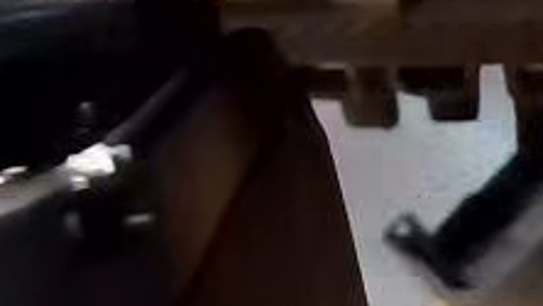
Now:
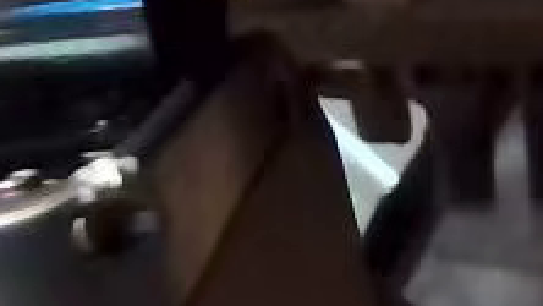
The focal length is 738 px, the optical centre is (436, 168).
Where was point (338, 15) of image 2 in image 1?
on the gripper
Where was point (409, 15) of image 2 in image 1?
on the gripper
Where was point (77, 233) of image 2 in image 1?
on the gripper
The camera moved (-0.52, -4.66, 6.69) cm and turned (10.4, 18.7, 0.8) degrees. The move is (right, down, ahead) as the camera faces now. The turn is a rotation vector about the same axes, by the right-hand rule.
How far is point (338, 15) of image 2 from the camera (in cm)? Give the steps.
Same point in image 1: it moves with the camera, so can't triangulate
Depth ≈ 6.8 cm
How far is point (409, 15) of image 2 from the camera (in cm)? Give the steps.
Same point in image 1: it moves with the camera, so can't triangulate
Depth ≈ 6.7 cm
